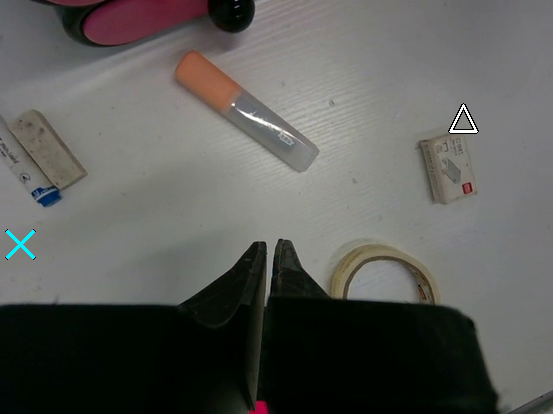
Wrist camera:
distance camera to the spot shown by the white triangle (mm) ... 278
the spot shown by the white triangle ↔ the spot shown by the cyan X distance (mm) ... 357
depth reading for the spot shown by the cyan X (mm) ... 243
